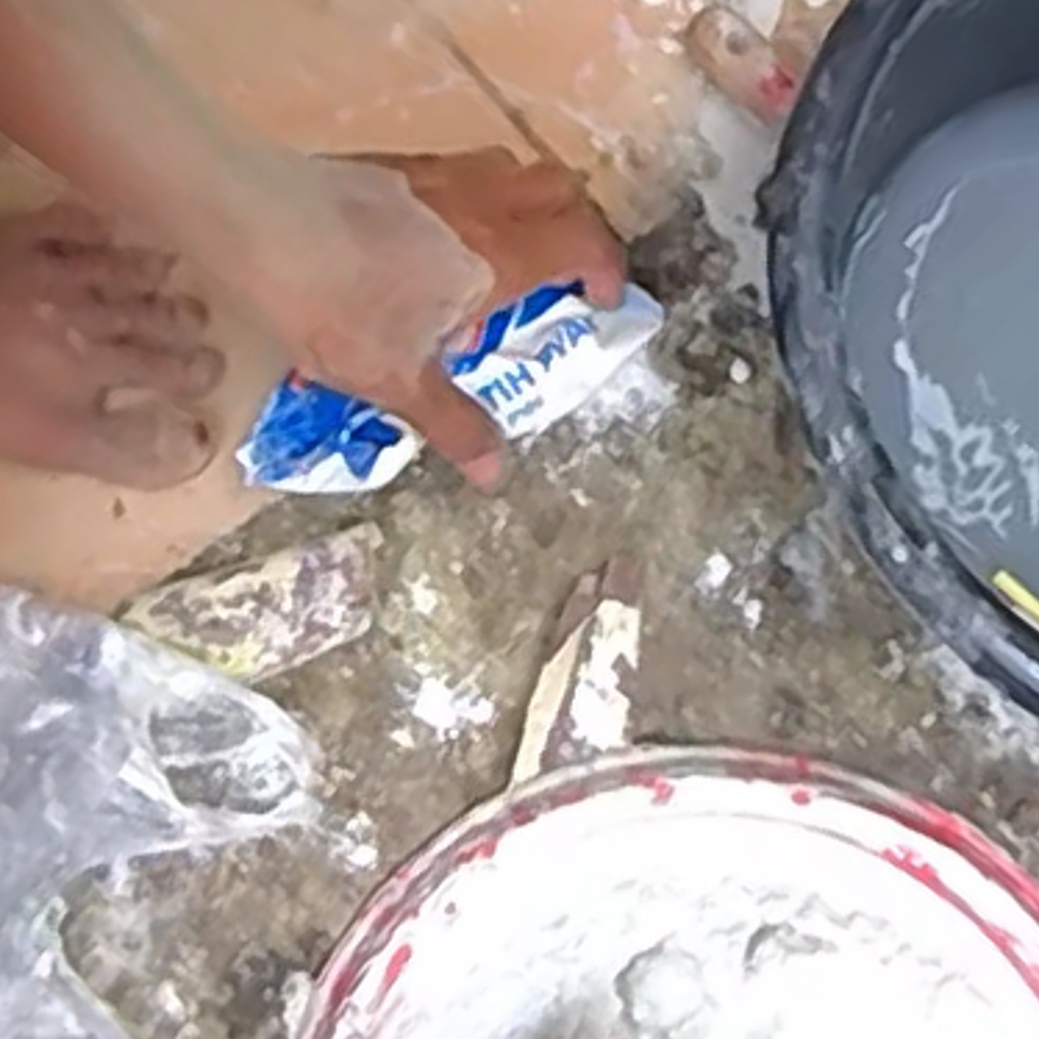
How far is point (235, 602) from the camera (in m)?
0.573
